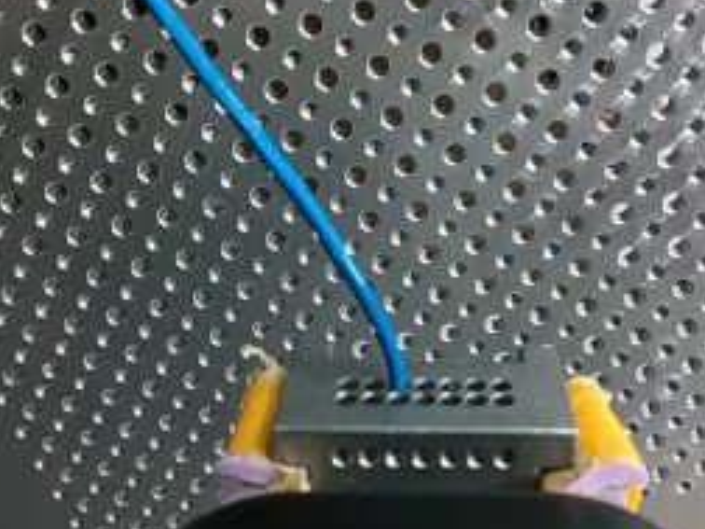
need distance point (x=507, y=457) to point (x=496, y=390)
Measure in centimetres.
approx. 1 cm
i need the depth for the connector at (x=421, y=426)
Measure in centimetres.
approx. 11 cm
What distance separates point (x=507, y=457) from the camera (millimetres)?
approx. 115 mm
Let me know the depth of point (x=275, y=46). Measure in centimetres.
approx. 31 cm
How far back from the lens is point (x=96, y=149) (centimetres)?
approx. 34 cm
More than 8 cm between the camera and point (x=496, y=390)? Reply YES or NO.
YES
